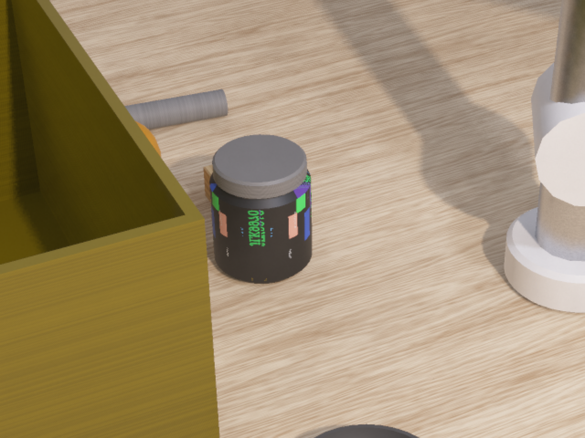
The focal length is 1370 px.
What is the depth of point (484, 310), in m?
1.021
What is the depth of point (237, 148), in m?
1.036
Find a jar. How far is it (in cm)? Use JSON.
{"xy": [261, 208], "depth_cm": 100.5}
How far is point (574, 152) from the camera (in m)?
0.943
